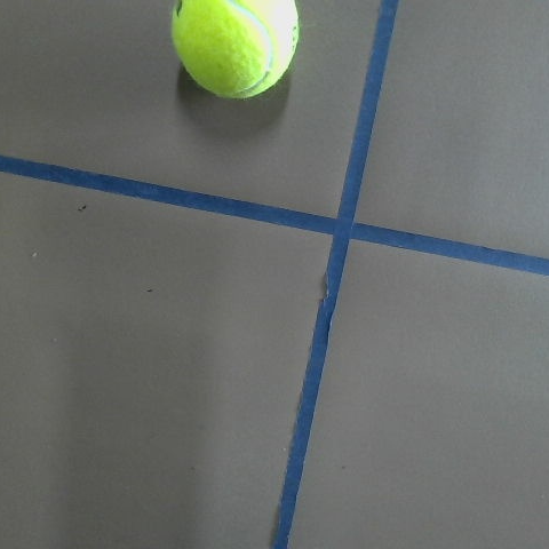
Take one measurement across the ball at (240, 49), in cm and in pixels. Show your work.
Real size ≈ 6.2 cm
Edge pixels: (175, 49), (295, 49)
Size in the image = 295 - 175 = 120 px
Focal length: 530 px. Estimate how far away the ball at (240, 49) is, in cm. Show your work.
Depth = focal length × real size / size in the image = 530 × 6.2 / 120 = 27.4 cm
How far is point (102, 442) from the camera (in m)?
0.337
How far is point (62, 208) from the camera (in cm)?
32.8
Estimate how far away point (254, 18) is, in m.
0.256
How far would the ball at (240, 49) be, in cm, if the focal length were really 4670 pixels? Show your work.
Depth = focal length × real size / size in the image = 4670 × 6.2 / 120 = 241.3 cm
